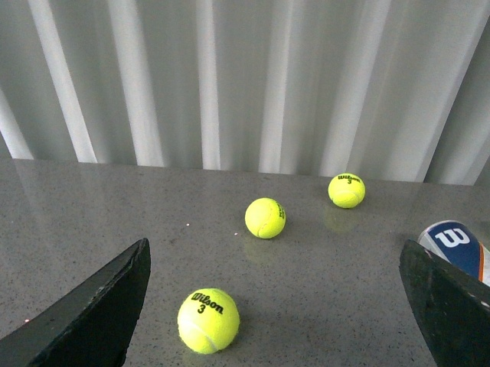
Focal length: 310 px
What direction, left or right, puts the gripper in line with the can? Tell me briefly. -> Should be right.
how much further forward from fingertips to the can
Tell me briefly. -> Around 210 mm to go.
